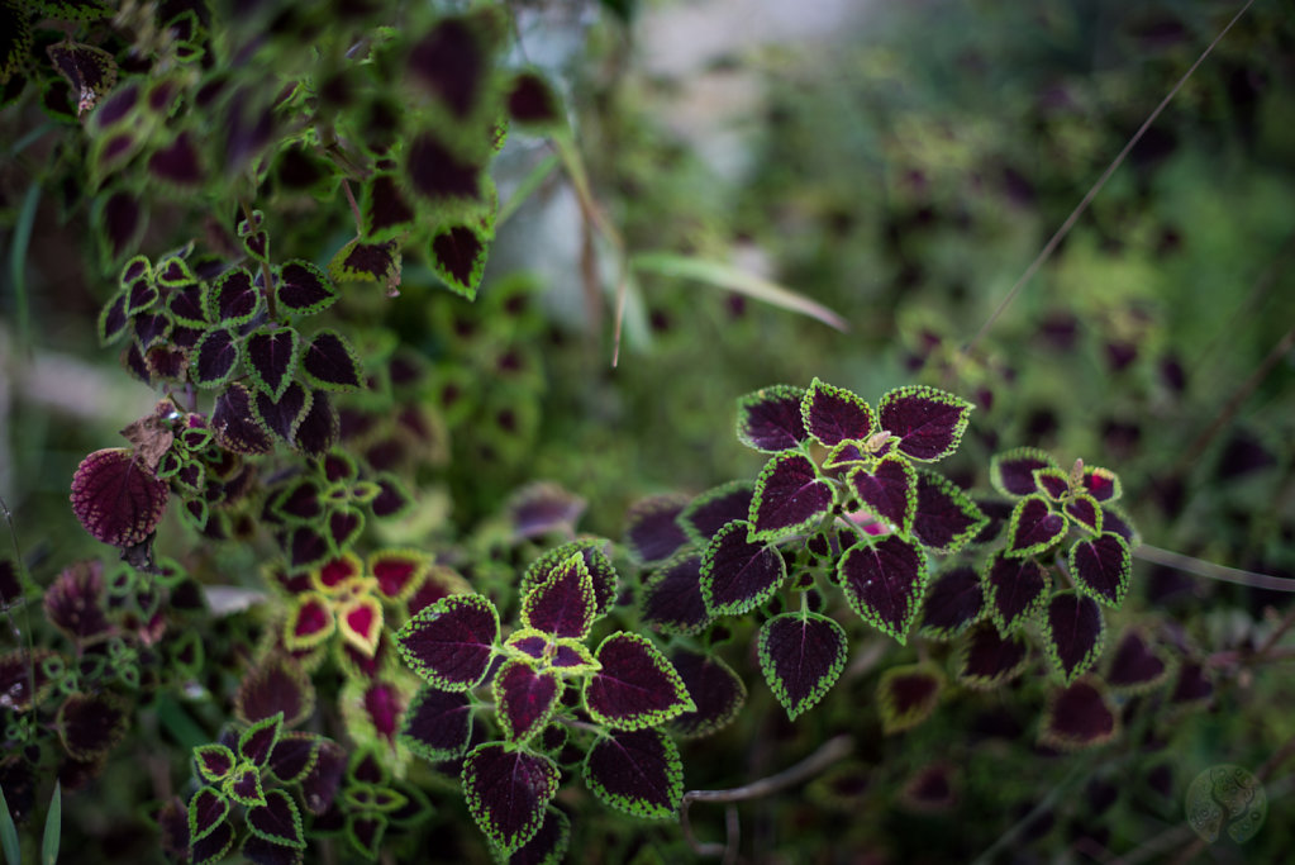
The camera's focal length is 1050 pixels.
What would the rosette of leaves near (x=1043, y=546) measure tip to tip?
81 mm
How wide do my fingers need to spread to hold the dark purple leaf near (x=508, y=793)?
31 mm
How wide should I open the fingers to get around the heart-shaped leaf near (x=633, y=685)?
31 mm
